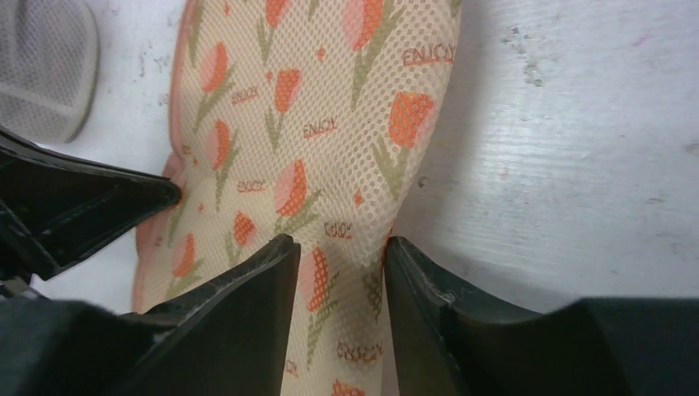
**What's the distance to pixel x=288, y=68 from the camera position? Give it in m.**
Approximately 0.180 m.

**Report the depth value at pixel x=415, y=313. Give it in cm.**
Approximately 10.0 cm.

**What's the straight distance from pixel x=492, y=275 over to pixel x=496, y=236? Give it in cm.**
Approximately 1.7 cm.

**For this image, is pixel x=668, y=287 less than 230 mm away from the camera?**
Yep.

